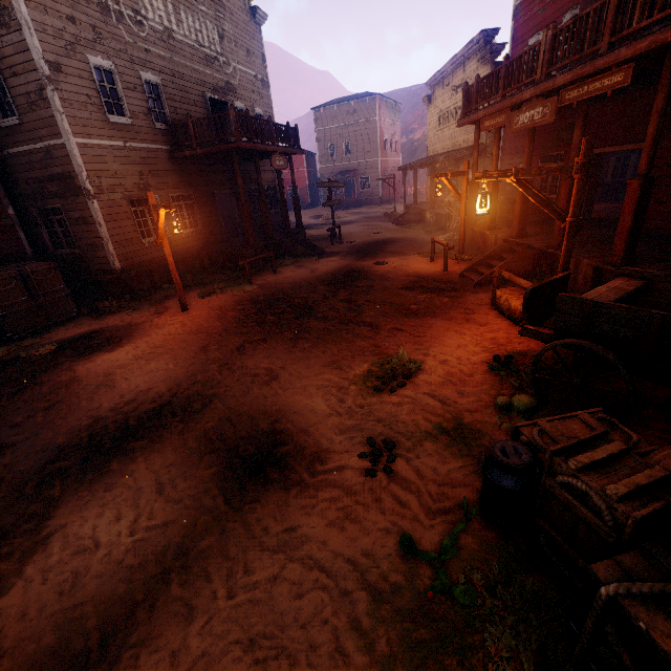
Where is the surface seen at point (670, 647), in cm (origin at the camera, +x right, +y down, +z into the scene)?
(171, 159, 171)

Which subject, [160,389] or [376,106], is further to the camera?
[376,106]

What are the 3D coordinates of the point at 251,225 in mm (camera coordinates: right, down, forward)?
(-3504, -4549, 13930)

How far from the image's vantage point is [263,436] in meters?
4.75

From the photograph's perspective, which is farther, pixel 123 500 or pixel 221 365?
pixel 221 365

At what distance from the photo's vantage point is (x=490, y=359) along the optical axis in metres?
6.06

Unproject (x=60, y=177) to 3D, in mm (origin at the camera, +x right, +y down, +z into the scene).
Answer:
(-8536, -4894, 10406)

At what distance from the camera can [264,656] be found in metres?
2.50

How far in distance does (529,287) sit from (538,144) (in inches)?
482

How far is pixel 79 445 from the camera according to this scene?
196 inches

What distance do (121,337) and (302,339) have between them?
16.7ft

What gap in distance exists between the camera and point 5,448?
5082mm

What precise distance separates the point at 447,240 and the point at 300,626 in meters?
16.6

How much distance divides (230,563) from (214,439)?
1891 millimetres

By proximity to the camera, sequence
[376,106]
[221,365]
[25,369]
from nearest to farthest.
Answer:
[221,365] < [25,369] < [376,106]

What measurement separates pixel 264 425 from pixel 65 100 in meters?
11.5

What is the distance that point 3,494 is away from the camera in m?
4.23

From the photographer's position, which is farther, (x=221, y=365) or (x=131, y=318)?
(x=131, y=318)

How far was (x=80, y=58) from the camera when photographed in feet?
32.6

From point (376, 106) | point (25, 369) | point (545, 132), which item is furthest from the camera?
point (376, 106)

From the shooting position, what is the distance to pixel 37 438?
5.21 meters

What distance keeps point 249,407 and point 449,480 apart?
318 centimetres

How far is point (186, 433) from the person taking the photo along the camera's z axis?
4980mm
